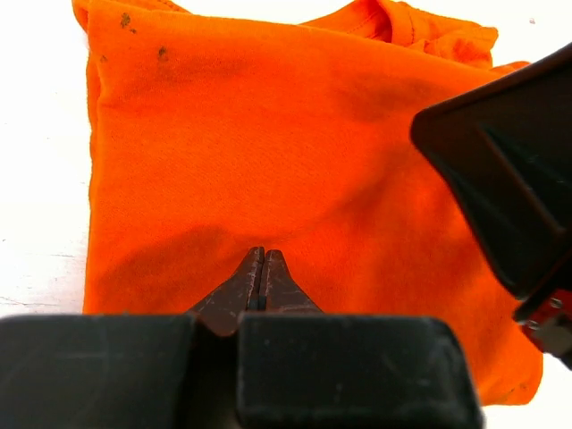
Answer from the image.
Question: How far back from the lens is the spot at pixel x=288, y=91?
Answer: Roughly 15.5 cm from the viewpoint.

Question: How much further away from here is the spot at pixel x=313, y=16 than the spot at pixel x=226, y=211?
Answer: 4.5 cm more distance.

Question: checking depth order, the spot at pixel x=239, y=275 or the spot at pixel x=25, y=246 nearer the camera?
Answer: Closer: the spot at pixel x=239, y=275

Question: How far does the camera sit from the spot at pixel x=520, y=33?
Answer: That's 23.2 cm.

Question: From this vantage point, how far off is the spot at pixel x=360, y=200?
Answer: Roughly 16.4 cm.

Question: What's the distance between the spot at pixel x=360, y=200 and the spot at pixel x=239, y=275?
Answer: They're about 7.8 cm apart.

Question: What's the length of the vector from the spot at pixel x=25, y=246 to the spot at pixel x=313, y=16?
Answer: approx 19.1 cm

